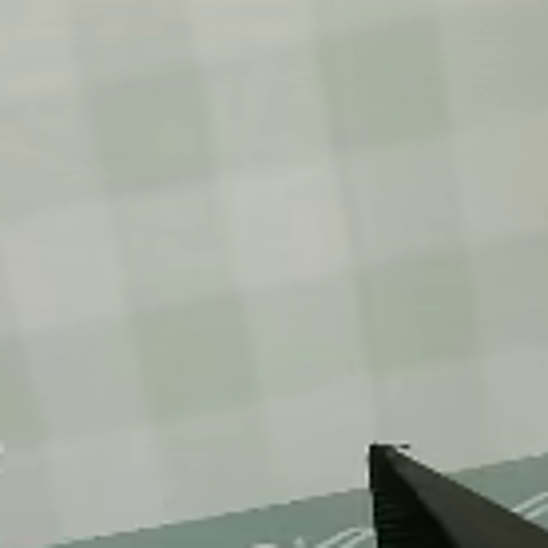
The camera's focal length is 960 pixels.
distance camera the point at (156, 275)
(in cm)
32.3 cm.

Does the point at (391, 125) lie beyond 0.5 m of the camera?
No.

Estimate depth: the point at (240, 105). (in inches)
12.5 in.

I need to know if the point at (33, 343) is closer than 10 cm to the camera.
No.

